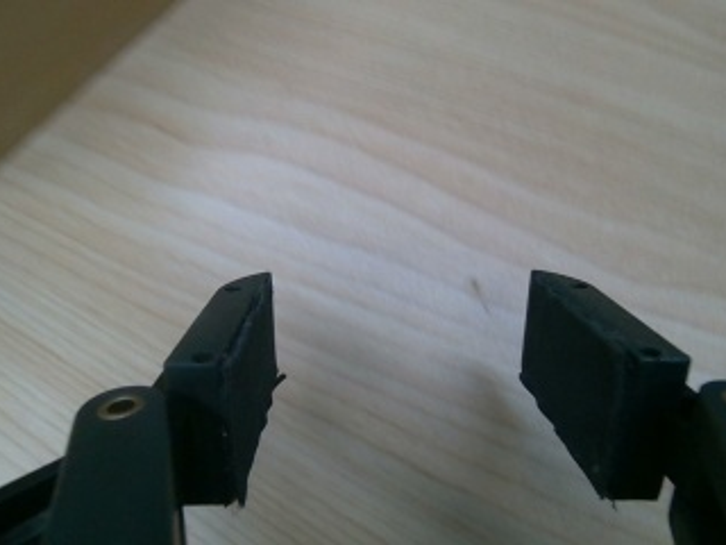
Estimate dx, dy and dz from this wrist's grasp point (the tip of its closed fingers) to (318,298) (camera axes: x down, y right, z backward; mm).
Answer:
(0, -19, -16)

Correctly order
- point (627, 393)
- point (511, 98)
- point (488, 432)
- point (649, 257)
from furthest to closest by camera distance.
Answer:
point (511, 98) → point (649, 257) → point (488, 432) → point (627, 393)

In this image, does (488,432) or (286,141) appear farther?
(286,141)

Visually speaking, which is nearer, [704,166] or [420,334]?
[420,334]

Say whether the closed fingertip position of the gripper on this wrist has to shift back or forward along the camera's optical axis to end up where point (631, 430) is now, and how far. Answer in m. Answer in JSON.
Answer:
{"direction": "back", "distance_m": 0.045}

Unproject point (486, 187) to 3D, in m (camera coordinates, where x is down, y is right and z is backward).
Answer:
(-0.025, 0.036, -0.145)

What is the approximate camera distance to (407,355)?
0.401 feet

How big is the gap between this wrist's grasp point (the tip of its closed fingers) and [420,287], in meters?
0.020

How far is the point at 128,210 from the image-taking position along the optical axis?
0.462 feet

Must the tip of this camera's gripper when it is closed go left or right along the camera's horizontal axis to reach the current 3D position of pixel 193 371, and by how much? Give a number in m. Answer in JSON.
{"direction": "left", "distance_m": 0.030}

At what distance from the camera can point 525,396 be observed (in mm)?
118

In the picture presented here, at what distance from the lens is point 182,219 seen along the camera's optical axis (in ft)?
0.457

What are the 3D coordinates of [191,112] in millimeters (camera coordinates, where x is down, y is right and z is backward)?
(-51, -55, -157)

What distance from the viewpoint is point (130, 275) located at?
0.431ft

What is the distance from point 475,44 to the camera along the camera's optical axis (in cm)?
17.2

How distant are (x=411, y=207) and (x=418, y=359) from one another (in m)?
0.045

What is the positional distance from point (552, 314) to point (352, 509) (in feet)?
0.199

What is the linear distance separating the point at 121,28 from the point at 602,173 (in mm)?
162

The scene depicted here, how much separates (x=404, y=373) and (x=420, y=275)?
0.027m

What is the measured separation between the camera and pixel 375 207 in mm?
141

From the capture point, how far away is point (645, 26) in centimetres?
17.6

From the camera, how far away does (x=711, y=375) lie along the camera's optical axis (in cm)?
12.1

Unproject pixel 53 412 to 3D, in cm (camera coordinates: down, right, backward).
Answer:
(3.3, -7.4, -11.6)

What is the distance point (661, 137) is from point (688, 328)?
63mm

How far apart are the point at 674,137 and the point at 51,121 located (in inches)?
7.74

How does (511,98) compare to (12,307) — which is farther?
(511,98)

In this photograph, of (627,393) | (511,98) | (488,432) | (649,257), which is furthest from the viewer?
(511,98)
